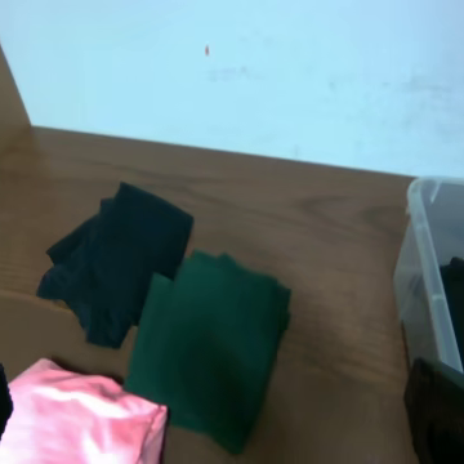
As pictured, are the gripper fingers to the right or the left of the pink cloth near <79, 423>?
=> Right.
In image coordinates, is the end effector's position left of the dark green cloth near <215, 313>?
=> Yes.
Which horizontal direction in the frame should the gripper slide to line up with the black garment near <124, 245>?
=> Left.
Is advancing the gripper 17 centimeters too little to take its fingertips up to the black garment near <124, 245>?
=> Yes.
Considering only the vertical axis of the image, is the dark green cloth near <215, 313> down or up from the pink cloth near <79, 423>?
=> Up.
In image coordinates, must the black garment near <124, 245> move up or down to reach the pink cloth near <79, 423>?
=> Down.
